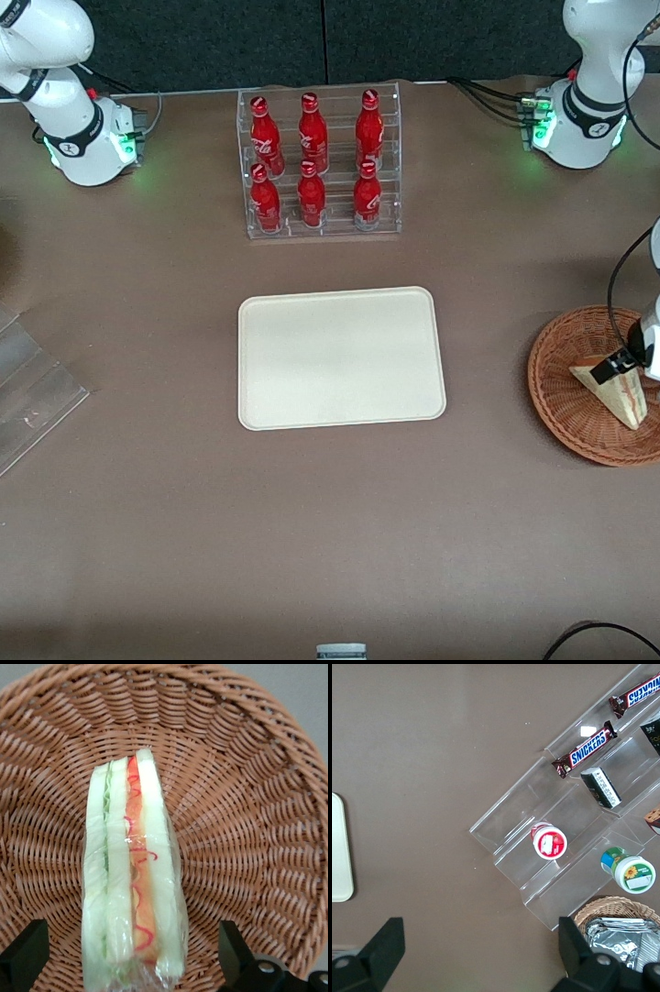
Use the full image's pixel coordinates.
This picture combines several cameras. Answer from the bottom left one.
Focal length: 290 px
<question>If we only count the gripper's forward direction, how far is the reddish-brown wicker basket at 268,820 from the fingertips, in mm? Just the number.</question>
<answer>78</answer>
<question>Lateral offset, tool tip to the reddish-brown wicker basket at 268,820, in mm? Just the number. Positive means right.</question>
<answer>102</answer>
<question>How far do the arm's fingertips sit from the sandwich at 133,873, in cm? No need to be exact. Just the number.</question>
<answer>3</answer>
